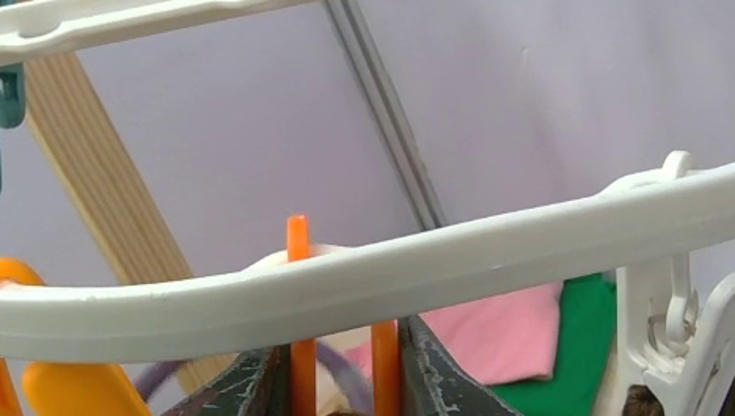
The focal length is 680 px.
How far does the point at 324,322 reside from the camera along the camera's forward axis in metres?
0.111

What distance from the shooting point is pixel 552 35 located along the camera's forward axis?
64.6cm

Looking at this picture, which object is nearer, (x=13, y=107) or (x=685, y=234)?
(x=685, y=234)

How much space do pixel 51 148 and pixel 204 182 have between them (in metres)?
0.359

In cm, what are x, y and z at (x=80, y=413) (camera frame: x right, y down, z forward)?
(-6.0, 4.3, 14.0)

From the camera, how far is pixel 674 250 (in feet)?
0.388

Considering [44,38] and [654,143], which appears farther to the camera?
[654,143]

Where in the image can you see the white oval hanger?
(175,311)

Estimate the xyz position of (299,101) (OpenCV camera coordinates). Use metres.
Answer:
(-0.084, -0.131, 0.843)

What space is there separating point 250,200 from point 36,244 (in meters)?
0.242

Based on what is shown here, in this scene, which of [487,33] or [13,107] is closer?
[13,107]

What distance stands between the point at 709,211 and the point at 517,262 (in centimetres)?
3.5

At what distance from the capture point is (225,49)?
2.565 feet

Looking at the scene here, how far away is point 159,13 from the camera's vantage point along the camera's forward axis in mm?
196

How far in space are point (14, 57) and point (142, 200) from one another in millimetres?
296

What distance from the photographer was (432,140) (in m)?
0.888

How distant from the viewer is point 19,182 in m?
0.685

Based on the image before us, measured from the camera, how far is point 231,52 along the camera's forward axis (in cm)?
78.7
